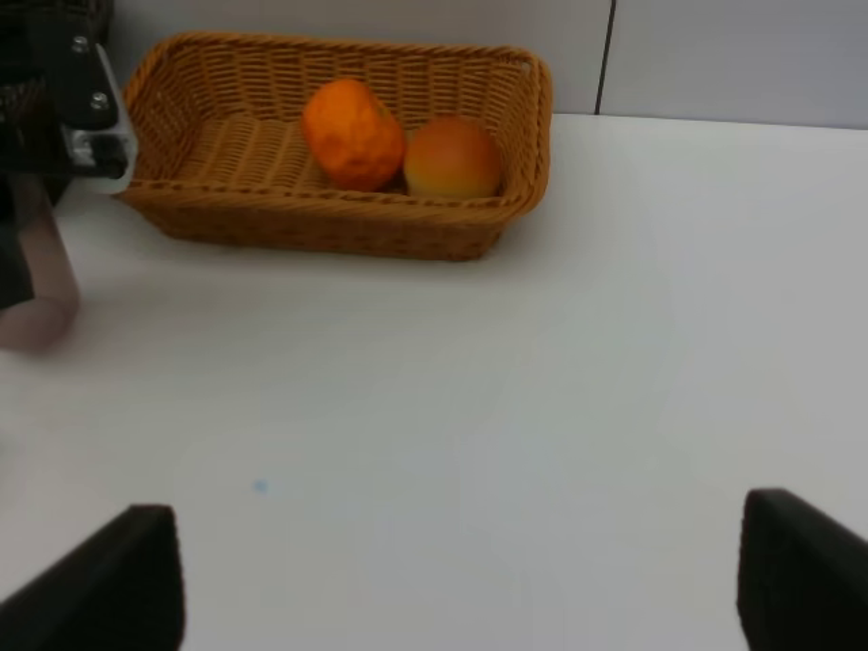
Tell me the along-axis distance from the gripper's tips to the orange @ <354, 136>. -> 435 mm.
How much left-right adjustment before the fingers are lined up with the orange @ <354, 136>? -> Left by 53 mm.
